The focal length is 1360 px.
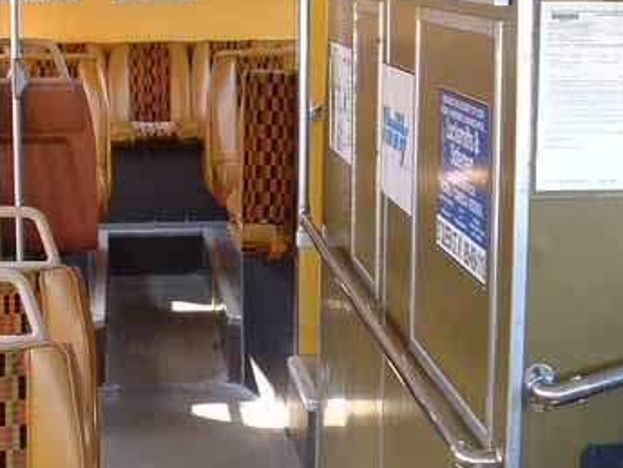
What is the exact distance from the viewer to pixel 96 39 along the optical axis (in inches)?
356

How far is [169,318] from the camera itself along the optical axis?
23.7 feet

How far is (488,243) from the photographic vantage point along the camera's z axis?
8.80 ft

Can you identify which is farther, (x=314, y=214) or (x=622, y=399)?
(x=314, y=214)

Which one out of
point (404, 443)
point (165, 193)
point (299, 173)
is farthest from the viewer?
point (165, 193)

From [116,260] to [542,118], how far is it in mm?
5817

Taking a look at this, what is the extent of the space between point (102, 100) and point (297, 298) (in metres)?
2.69

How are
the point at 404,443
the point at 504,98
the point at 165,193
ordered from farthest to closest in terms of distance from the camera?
the point at 165,193
the point at 404,443
the point at 504,98

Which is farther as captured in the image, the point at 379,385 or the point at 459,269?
the point at 379,385

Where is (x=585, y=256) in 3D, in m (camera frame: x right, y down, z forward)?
(0.51, 0.04, 2.58)

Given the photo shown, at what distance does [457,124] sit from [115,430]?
304 centimetres

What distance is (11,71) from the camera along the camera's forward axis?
15.3 feet

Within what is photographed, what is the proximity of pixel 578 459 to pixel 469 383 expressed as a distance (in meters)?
0.28

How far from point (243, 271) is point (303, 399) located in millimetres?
1268

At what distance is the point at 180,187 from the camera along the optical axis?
8.53m

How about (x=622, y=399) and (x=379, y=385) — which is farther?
(x=379, y=385)

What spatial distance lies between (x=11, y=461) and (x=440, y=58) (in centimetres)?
127

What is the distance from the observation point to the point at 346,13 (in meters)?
4.18

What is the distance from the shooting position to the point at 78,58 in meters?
7.94

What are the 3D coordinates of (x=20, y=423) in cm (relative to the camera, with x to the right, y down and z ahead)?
(-61, 40, 285)

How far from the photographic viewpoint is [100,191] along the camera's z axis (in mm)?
7080

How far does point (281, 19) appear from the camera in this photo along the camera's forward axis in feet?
30.5

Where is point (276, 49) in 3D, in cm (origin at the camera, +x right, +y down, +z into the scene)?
(-20, -106, 784)
